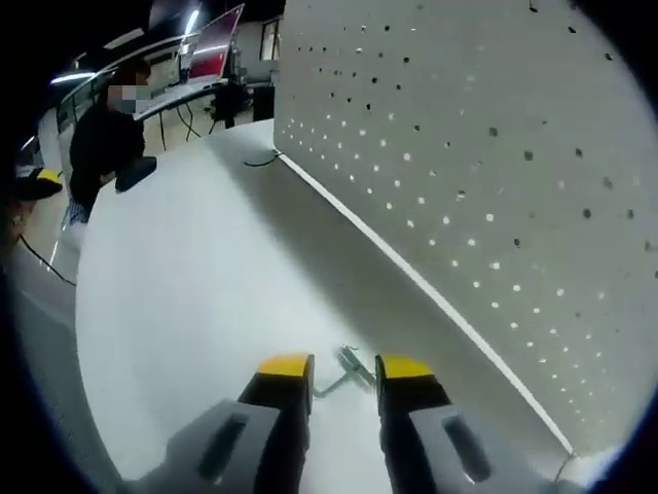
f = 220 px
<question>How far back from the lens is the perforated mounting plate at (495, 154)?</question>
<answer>roughly 99 mm</answer>
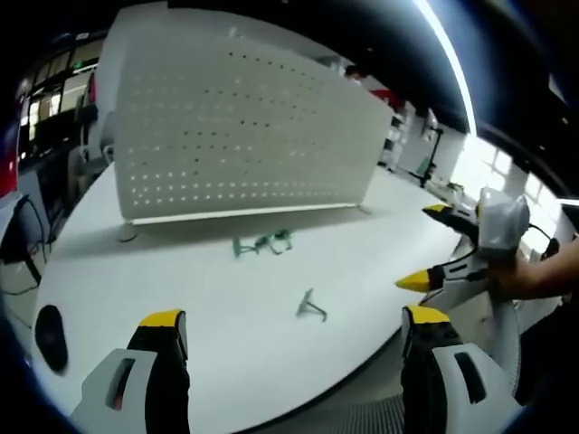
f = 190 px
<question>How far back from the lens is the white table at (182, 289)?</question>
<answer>roughly 226 mm</answer>
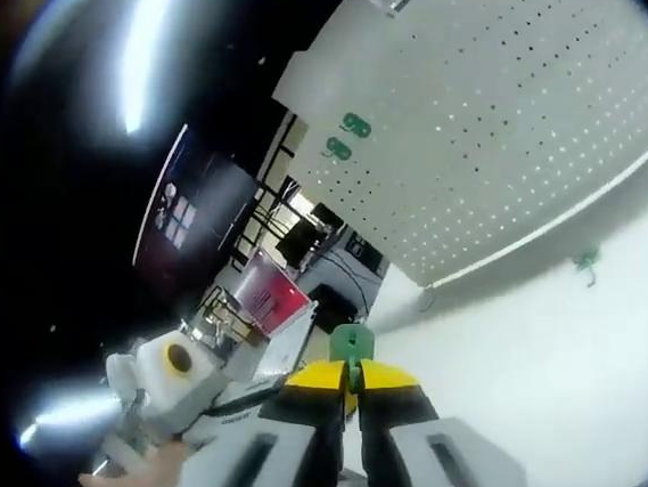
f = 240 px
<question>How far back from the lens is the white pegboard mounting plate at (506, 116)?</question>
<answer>roughly 203 mm</answer>
